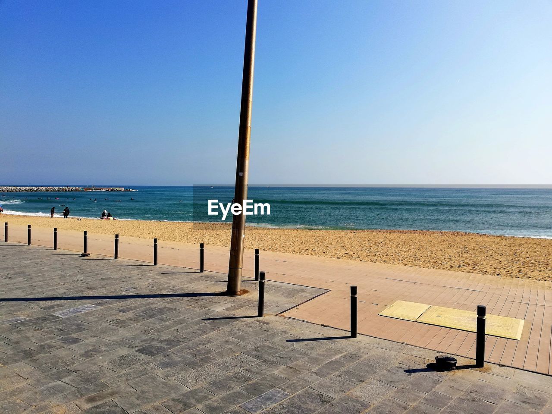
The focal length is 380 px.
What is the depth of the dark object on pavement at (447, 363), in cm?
542.2
